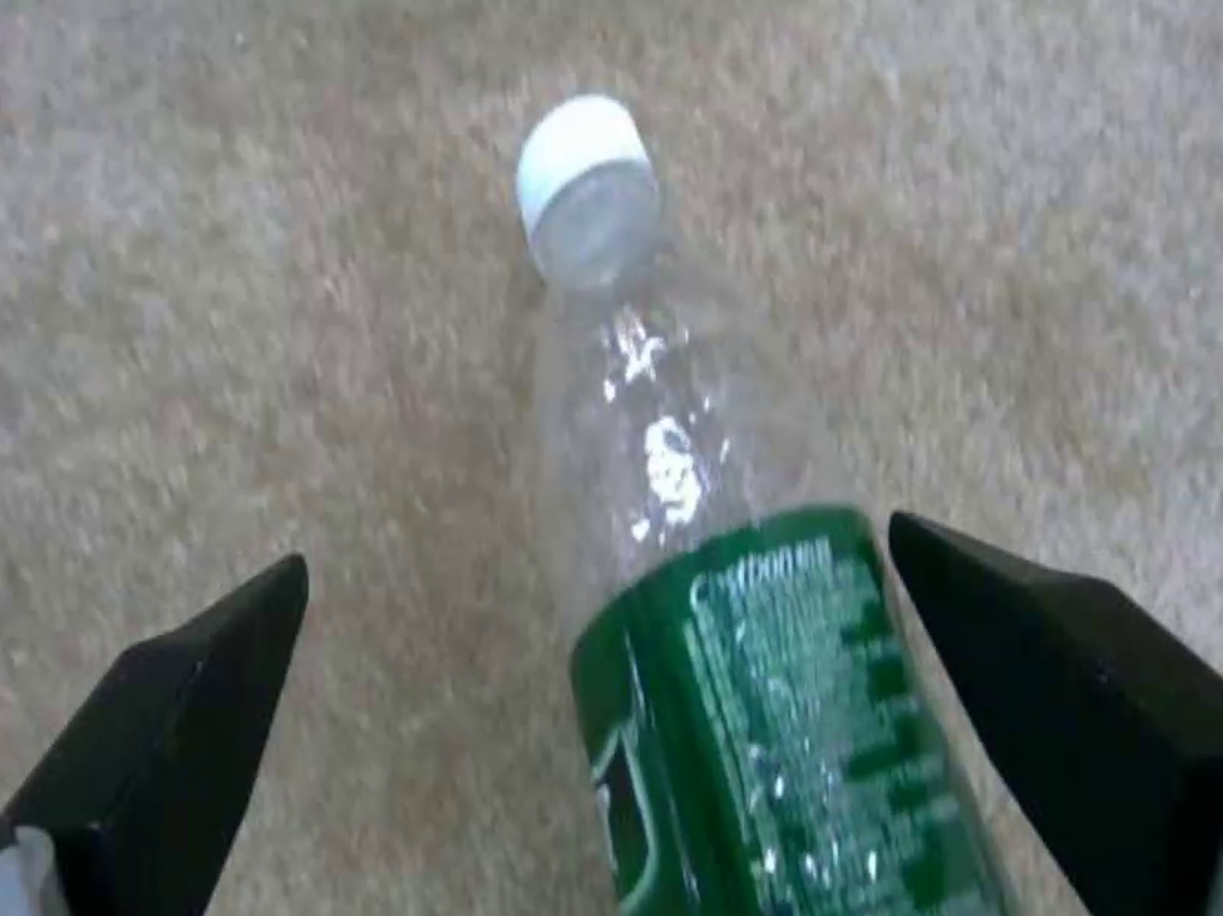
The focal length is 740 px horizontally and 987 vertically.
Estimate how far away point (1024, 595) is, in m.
0.094
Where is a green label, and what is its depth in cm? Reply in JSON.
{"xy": [798, 849], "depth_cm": 9.5}
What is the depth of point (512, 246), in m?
0.197
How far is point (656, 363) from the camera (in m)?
0.146
